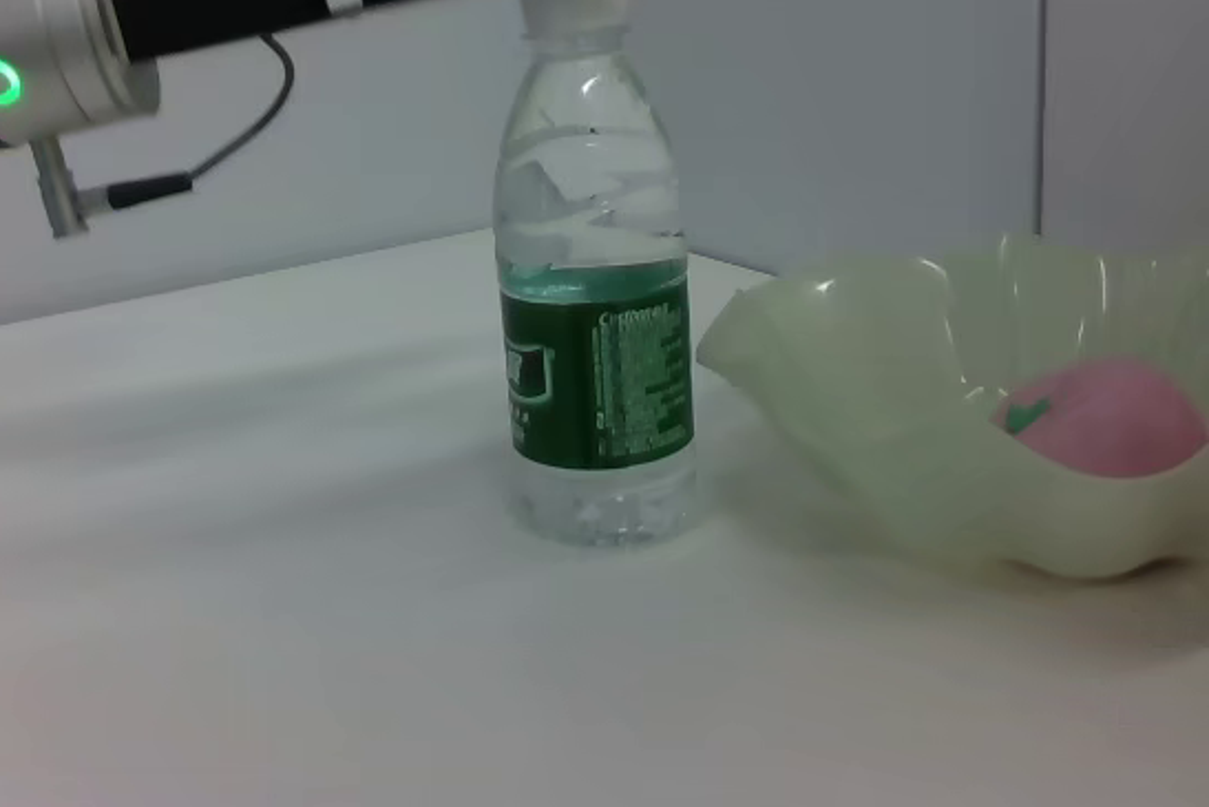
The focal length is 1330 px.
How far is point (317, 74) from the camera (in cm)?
83.6
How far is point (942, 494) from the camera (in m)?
0.370
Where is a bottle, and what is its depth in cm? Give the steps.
Location: (593, 253)
Edges: (499, 262), (686, 247)
Size in the image = √((686 - 499)² + (262 - 247)²) = 188 px
Real size ≈ 5.8 cm
Depth = focal length · real size / size in the image = 1330 · 5.8 / 188 = 41.0 cm
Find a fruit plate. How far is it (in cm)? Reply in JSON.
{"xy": [882, 363], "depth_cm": 50.2}
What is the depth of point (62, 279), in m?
0.790
